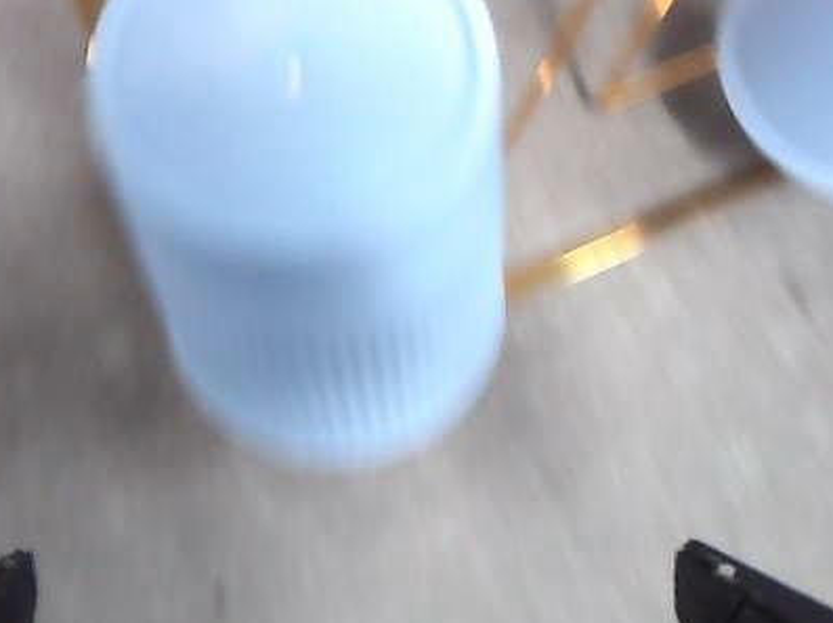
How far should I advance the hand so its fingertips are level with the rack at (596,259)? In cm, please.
16.9
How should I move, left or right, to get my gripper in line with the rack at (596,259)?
right
